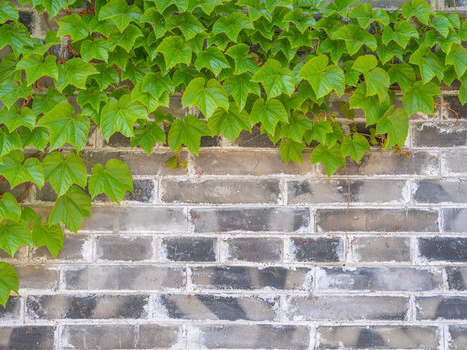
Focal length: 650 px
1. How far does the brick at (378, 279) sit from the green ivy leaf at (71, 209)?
60.9 cm
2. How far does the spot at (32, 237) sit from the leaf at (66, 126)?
23.3 cm
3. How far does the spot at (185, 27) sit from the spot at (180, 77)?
9.0 cm
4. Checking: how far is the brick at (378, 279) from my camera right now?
Maybe 127.7 cm.
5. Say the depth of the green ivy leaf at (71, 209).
I'd estimate 122.0 cm.
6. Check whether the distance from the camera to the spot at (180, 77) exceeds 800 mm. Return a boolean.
True
